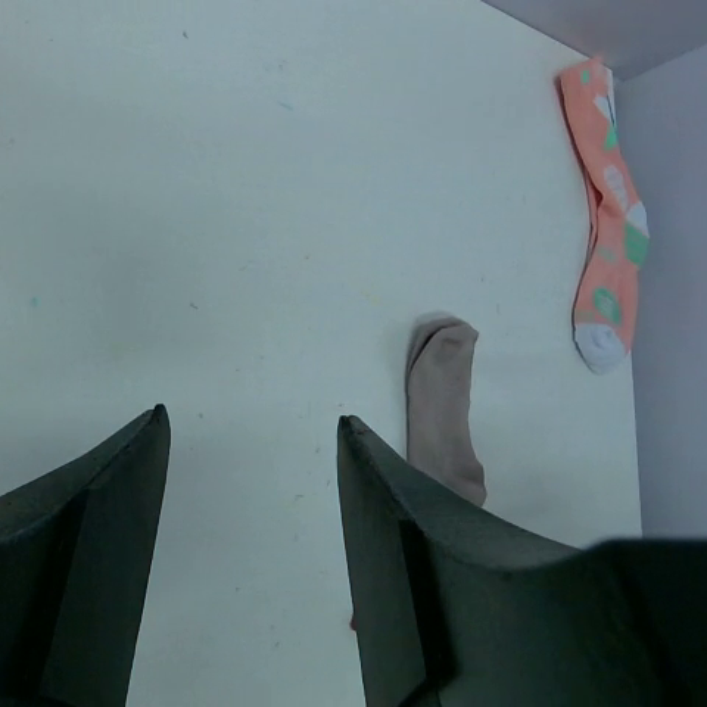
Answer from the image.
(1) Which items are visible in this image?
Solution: Two socks, a pale surface, its raised side and the dark fingers of a gripper are visible.
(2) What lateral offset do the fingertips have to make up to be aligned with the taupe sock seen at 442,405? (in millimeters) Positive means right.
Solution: 153
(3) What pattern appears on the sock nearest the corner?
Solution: Green and white patches on coral
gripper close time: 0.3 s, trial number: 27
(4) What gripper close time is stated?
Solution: The stated gripper close time is 0.3 s.
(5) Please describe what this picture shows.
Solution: The picture shows a dark two-fingered gripper above a pale, lightly marked surface on which a plain taupe sock and a patterned sock are lying, the latter beside a wall-like edge.
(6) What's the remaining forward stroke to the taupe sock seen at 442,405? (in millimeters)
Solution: 216
